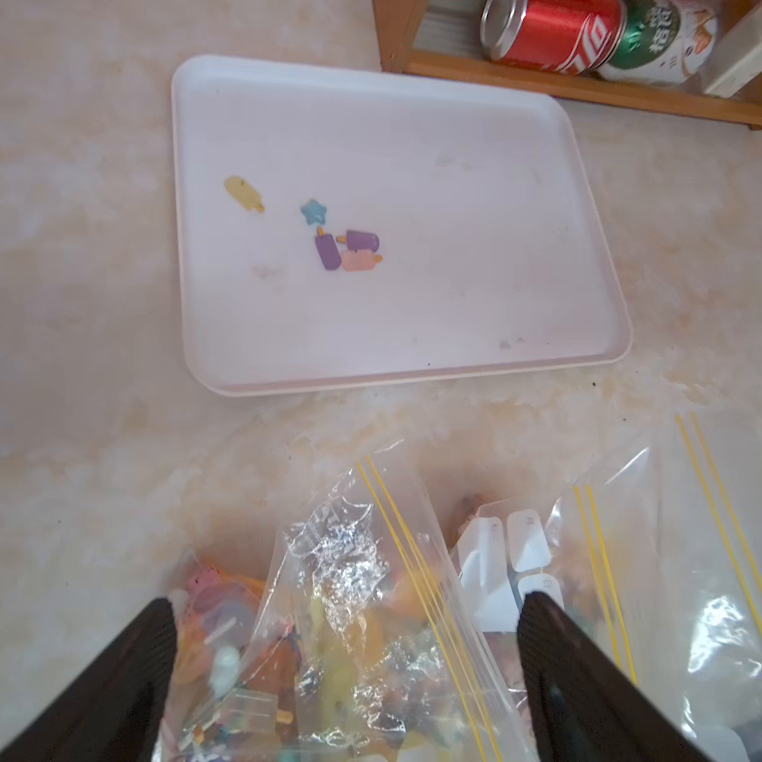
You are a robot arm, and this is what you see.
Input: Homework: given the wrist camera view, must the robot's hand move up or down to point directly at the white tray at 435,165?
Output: up
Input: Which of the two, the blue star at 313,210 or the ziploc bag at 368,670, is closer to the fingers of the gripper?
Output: ziploc bag
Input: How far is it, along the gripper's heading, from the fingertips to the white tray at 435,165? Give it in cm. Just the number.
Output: 36.4
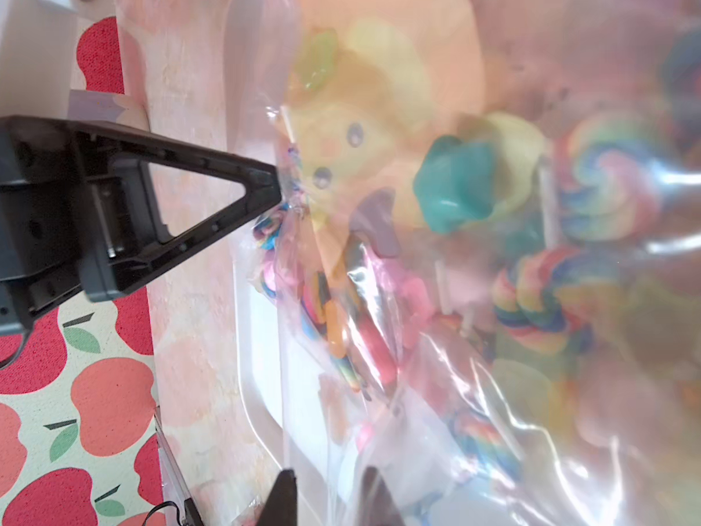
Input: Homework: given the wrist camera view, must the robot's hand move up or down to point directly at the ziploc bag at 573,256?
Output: up
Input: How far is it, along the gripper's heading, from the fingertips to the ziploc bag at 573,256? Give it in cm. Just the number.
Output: 1.8
